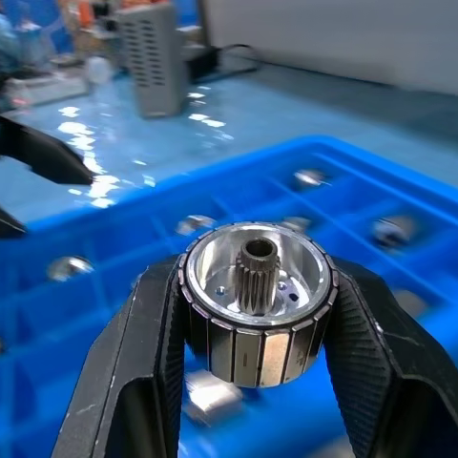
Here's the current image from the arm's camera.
For the ribbed metal roller at (259, 281), the width is 3.1 cm.
The camera sees the ribbed metal roller at (259, 281) at a depth of 8.1 cm.
